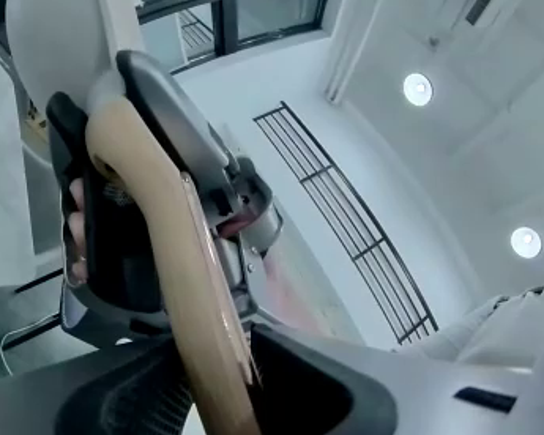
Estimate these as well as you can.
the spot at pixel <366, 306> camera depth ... 351.6 cm.
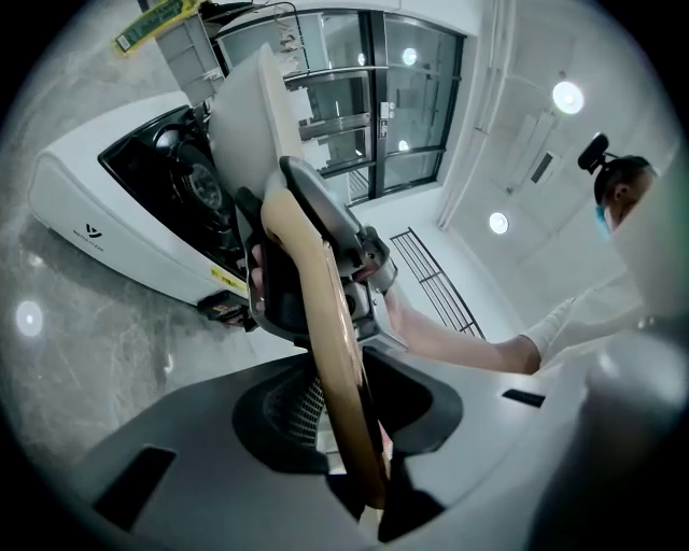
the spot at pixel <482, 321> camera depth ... 317.5 cm.
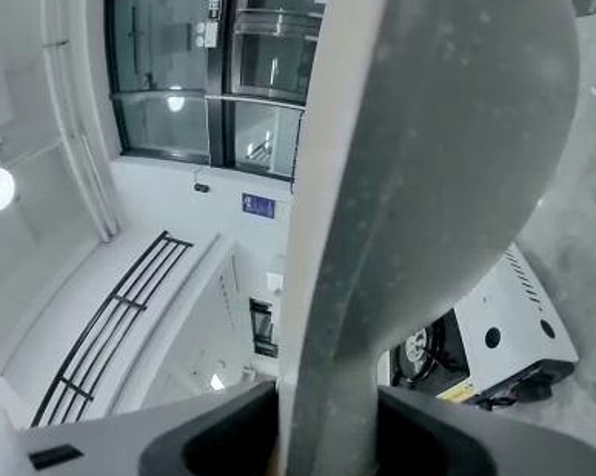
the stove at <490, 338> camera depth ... 20.1 cm.
